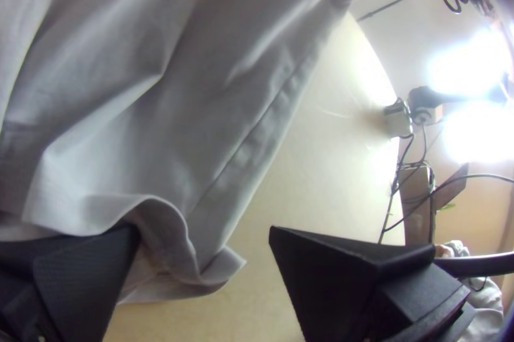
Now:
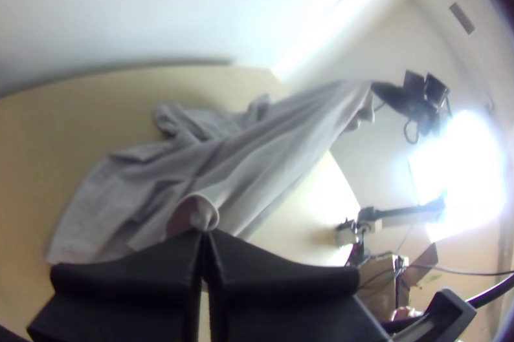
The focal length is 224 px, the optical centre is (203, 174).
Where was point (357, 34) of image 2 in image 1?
out of view
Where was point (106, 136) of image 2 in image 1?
out of view
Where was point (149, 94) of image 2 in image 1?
out of view
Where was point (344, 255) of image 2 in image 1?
[395, 149]
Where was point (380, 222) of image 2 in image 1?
[440, 109]
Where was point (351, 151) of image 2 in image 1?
[371, 43]
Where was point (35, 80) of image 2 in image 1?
out of view
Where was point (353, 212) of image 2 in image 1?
[393, 99]
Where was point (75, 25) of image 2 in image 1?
out of view
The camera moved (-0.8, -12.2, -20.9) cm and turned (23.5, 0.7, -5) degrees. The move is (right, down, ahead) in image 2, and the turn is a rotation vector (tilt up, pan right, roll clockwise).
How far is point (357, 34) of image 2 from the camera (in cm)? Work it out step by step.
Same point in image 1: out of view, so can't triangulate
Depth: about 109.6 cm
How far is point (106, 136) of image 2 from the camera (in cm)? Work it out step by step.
Same point in image 1: out of view, so can't triangulate
Depth: about 37.0 cm
